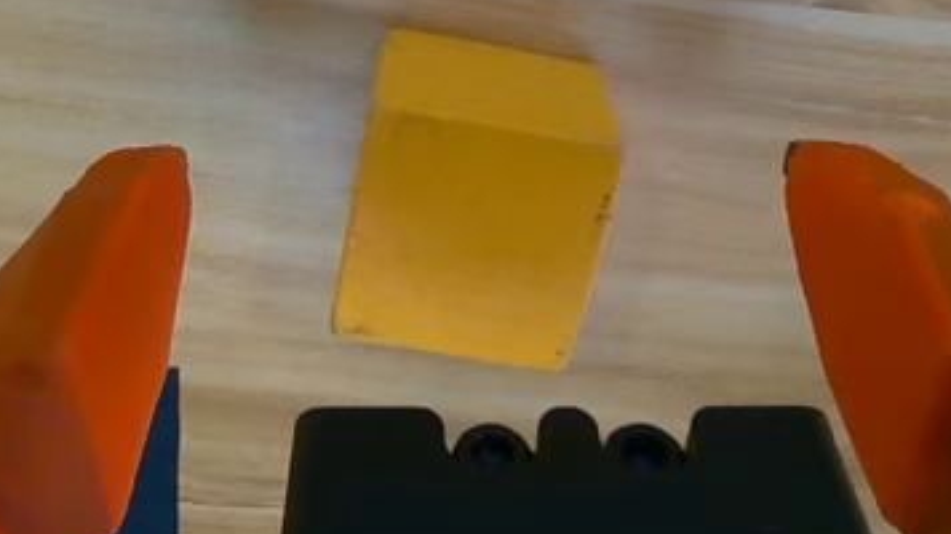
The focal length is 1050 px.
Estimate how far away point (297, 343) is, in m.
0.210
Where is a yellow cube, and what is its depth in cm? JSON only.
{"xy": [476, 198], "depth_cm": 15.6}
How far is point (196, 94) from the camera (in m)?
0.191
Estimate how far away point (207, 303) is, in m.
0.207
